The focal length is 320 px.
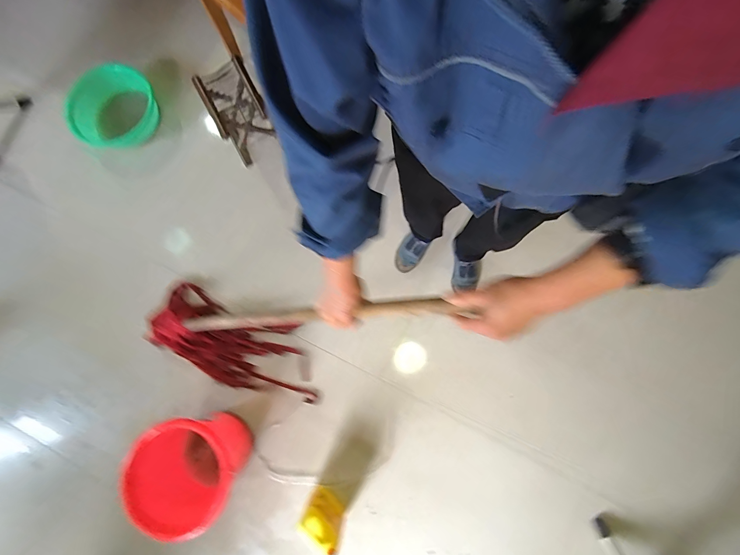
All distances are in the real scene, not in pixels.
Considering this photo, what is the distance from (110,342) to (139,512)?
2.427 ft

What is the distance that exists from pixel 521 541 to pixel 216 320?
4.037 ft

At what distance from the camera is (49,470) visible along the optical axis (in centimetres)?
131.4

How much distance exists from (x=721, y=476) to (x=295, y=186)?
169.8 cm

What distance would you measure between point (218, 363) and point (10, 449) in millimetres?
1362

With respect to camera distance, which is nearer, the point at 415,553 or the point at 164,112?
the point at 415,553

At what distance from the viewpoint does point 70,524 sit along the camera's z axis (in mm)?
1287

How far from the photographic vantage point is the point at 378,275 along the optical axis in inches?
49.26

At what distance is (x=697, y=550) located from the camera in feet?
3.563

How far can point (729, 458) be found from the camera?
110.4 centimetres

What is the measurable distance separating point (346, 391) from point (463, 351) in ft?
1.544

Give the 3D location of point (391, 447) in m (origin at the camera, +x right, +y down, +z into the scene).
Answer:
(0.078, 0.614, 1.152)

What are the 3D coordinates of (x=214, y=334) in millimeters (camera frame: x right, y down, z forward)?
(-544, 200, 1118)

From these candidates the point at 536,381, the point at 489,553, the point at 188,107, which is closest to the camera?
the point at 489,553

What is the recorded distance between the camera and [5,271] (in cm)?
135.4

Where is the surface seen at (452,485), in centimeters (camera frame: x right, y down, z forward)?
(29.1, 73.4, 112.6)

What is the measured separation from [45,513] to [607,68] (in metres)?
2.000

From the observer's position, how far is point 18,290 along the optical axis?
135.4cm

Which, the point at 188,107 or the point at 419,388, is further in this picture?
the point at 188,107

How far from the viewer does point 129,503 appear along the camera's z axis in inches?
34.62

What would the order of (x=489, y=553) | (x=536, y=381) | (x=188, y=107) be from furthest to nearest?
1. (x=188, y=107)
2. (x=536, y=381)
3. (x=489, y=553)

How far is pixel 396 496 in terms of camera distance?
3.710 ft
